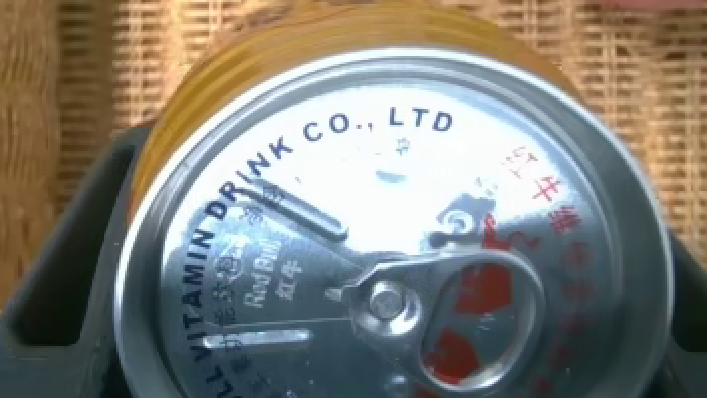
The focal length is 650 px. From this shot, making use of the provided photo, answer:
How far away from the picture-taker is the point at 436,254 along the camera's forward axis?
3.02 inches

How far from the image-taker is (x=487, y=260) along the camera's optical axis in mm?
77

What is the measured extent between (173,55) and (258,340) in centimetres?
18.6

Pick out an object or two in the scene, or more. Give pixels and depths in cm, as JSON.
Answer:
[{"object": "gold can", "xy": [390, 306], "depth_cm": 7.8}]

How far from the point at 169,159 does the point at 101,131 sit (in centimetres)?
18.6

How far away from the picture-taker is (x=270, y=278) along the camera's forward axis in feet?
0.252

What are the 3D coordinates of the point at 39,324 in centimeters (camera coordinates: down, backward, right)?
(1.6, -8.3, -4.1)

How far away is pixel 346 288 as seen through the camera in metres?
0.078

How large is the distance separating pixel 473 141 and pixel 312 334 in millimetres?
29

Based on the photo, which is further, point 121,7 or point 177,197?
point 121,7

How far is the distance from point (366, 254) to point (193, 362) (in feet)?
0.081

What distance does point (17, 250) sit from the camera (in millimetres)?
205

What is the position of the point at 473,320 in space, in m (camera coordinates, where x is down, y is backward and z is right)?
(0.014, -0.079, 0.014)

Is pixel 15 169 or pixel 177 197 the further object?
pixel 15 169

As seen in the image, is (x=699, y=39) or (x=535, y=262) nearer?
(x=535, y=262)

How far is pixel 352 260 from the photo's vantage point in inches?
3.03

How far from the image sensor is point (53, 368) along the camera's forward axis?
7.5 centimetres

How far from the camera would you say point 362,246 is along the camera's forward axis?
0.077 m
